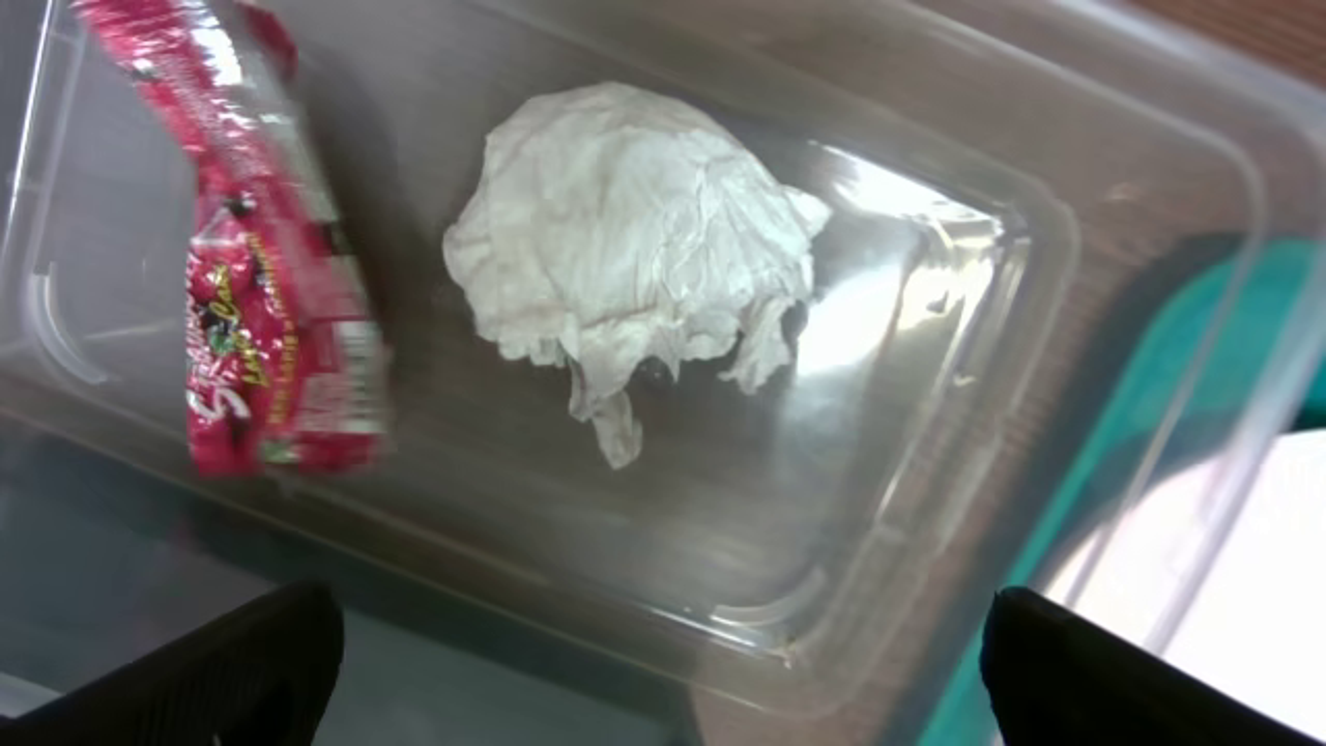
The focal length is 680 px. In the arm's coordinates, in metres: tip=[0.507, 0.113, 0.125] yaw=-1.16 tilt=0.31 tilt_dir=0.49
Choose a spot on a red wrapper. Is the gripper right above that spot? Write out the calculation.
Red wrapper: pixel (282, 340)
Where the gripper would land: (670, 422)
Error right in the picture: about -0.105 m
Error up in the picture: about 0.029 m
Picture right, in the arm's axes = (cos(yaw), sin(yaw)) = (cos(-1.16), sin(-1.16)) = (0.399, -0.917)
Picture up, in the arm's axes = (-sin(yaw), cos(yaw)) = (0.917, 0.399)
Move = error right * picture right + error up * picture up = -0.105 * (0.399, -0.917) + 0.029 * (0.917, 0.399) = (-0.015, 0.108) m
New position = tip + move = (0.507, 0.113) + (-0.015, 0.108) = (0.492, 0.221) m
Length of the move = sqrt((-0.015)^2 + 0.108^2) = 0.109 m
Lined up (within 0.02 m)? 0.109 >= 0.02, so no
